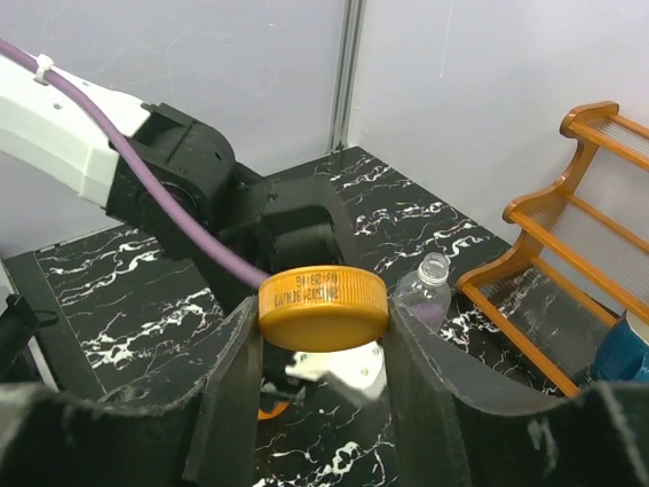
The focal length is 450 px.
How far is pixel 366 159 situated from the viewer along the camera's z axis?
40.76 inches

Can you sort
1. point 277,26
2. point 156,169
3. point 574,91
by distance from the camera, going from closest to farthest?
point 156,169, point 574,91, point 277,26

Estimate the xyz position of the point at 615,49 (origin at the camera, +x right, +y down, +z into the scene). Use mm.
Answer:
(393, -262, 597)

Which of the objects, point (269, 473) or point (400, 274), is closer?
point (269, 473)

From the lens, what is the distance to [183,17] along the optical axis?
721 mm

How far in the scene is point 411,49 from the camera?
85.8 centimetres

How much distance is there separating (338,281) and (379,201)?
804 millimetres

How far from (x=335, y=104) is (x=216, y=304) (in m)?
0.583

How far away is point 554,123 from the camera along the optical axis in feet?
2.291

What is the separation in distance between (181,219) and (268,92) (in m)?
0.731

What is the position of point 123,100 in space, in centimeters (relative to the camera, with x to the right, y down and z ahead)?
(-13.1, -9.3, 29.1)

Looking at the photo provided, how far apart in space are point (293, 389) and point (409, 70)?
0.724 m

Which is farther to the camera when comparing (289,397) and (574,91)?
(574,91)

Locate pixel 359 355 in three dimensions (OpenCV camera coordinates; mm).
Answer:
(26, 82, 327)

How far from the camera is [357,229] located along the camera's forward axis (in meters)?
0.837

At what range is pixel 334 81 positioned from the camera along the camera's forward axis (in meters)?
1.003

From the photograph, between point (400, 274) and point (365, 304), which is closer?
point (365, 304)

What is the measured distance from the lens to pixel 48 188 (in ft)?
2.407

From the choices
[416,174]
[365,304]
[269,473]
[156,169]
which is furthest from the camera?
[416,174]

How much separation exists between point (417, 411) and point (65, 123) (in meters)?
0.277

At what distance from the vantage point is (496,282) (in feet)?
2.478

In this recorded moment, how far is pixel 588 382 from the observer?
2.044ft

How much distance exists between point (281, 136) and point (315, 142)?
0.107 m
